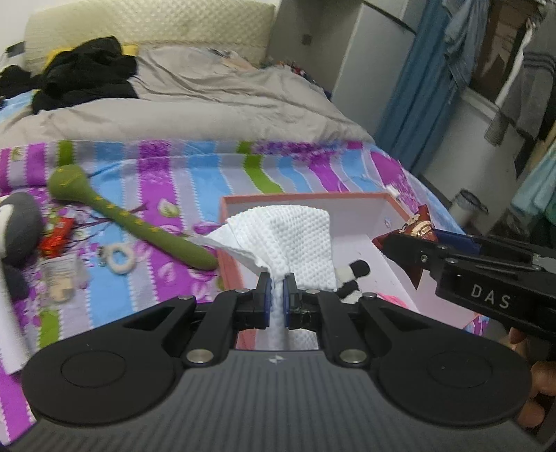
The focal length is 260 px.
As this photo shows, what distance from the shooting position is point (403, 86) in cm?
194.5

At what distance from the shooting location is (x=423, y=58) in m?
1.702

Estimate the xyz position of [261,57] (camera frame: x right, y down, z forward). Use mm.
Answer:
(-124, -1232, 1718)

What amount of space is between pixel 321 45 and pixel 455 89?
1109 millimetres

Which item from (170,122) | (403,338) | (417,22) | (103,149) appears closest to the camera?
(403,338)

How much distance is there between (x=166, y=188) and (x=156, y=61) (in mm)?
670

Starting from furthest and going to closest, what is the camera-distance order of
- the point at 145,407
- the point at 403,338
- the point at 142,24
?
the point at 142,24
the point at 403,338
the point at 145,407

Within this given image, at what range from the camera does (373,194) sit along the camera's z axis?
1.608 feet

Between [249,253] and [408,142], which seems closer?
[249,253]

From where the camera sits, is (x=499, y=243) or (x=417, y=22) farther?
(x=417, y=22)

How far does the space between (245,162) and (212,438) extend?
63.7 centimetres

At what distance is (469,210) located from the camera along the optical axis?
1635 millimetres

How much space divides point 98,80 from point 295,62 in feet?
5.511

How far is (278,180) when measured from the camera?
63.3 centimetres

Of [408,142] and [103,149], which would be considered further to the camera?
[408,142]

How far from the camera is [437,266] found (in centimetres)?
12.0

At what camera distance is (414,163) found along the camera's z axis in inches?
82.36

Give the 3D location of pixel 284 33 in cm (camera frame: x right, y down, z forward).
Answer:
(5.5, -145.3, 167.0)

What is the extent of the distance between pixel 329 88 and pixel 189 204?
1.726 meters

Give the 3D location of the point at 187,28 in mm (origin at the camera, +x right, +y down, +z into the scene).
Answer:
(-602, -1274, 1323)

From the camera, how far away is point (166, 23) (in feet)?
4.055

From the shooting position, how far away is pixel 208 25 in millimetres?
1368

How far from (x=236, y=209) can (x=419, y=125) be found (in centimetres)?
214.4
